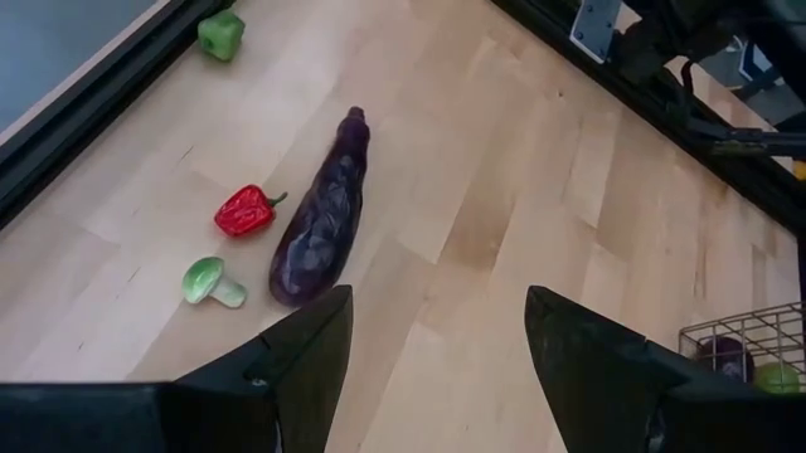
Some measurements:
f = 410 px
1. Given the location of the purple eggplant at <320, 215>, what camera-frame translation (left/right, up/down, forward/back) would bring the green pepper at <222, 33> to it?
0.075 metres right, 0.129 metres down, 0.025 metres back
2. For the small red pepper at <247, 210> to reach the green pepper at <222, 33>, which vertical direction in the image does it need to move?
up
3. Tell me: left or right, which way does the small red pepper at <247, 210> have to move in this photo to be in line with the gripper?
right
